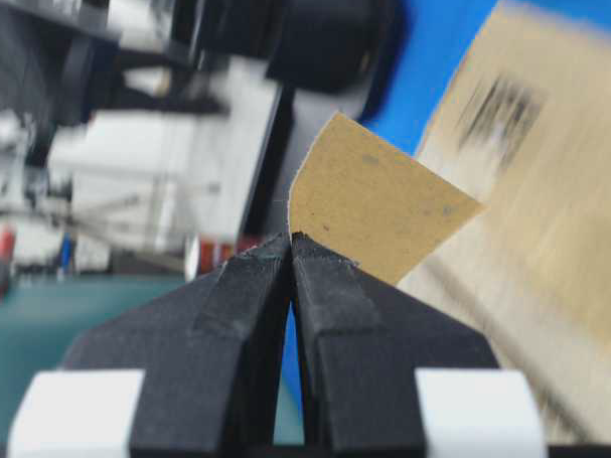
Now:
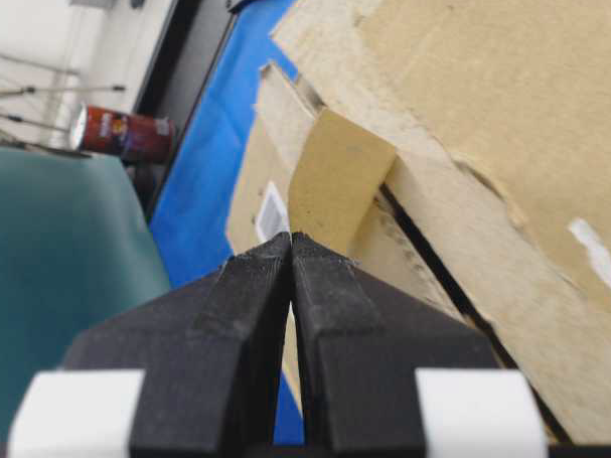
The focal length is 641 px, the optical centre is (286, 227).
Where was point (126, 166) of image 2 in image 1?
hidden
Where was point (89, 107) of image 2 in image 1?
[200, 241]
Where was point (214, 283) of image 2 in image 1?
on the gripper
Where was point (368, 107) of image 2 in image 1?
[496, 284]
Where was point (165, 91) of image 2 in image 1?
[268, 211]
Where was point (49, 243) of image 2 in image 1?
hidden
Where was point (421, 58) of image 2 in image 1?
[546, 239]
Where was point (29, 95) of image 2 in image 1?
[133, 203]
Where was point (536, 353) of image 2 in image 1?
out of view
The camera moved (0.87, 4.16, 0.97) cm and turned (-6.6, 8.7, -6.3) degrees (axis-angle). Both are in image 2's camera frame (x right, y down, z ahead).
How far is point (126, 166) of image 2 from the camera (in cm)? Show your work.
Same point in image 1: hidden, so can't triangulate
Estimated depth: about 81.3 cm
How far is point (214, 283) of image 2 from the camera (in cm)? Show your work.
Same point in image 1: it moves with the camera, so can't triangulate
Estimated depth: about 10.5 cm
